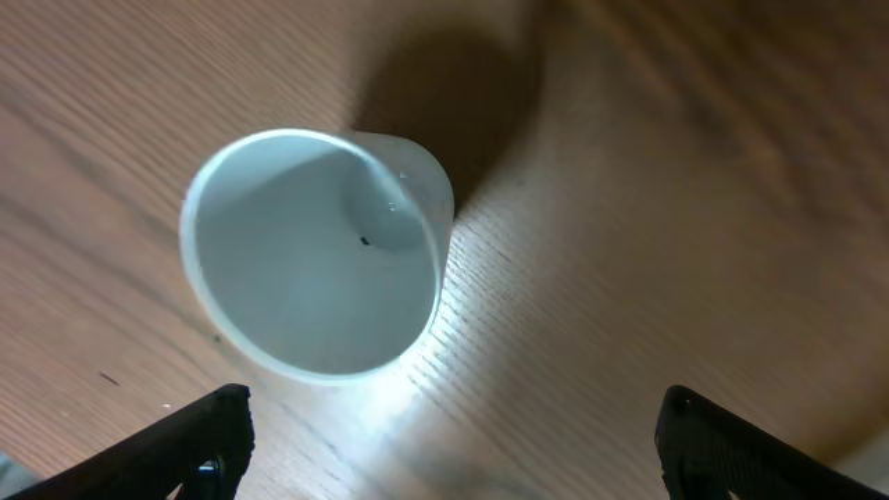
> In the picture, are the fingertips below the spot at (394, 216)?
yes
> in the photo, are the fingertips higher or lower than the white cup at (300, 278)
lower
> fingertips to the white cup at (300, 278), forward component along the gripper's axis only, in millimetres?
64
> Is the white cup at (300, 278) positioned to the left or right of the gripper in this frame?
left
